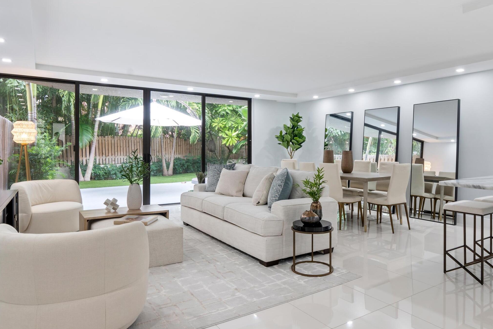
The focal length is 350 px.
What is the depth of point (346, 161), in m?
5.680
